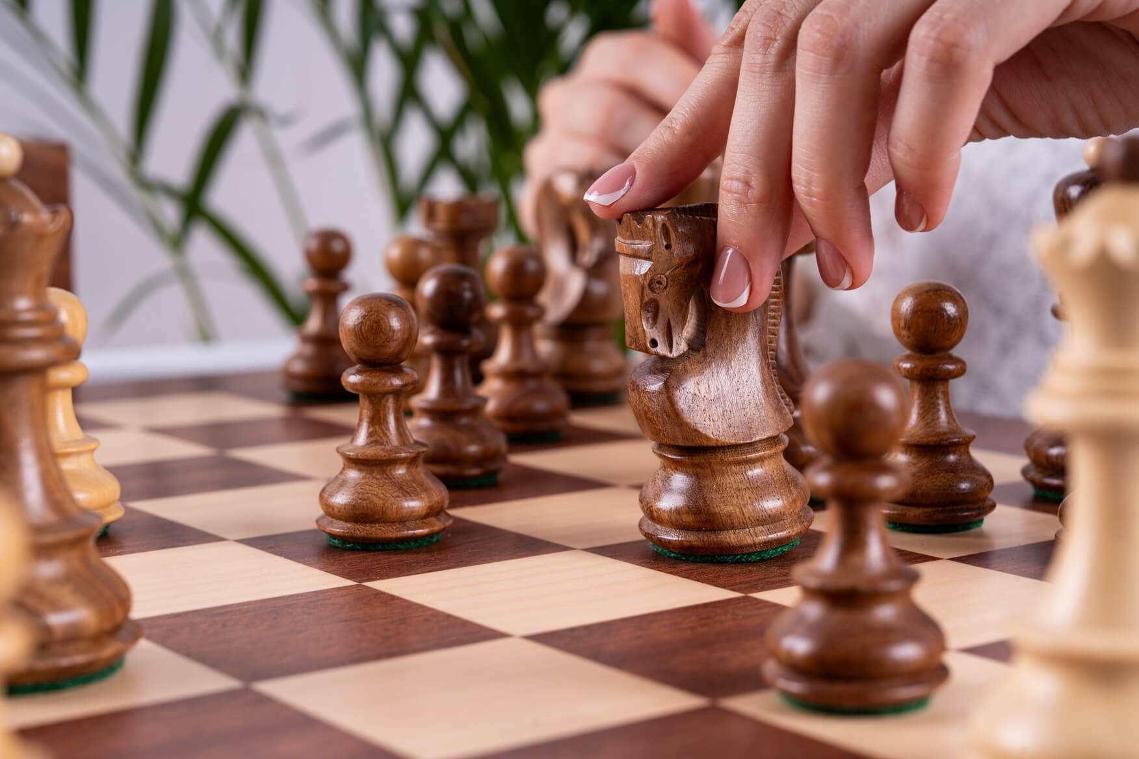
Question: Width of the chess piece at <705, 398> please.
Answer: I'd put it at 2.7 centimetres.

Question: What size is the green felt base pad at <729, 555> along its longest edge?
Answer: Looks like 2.7 centimetres.

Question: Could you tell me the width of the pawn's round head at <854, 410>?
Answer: I'd put it at 1.5 centimetres.

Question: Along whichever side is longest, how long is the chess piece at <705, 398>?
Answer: 6.7 centimetres, roughly.

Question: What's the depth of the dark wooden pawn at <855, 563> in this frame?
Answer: Roughly 29.1 centimetres from the viewpoint.

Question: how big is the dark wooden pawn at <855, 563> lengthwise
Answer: Approximately 5.1 centimetres.

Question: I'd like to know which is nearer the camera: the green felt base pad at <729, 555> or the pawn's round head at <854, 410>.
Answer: Going with the pawn's round head.

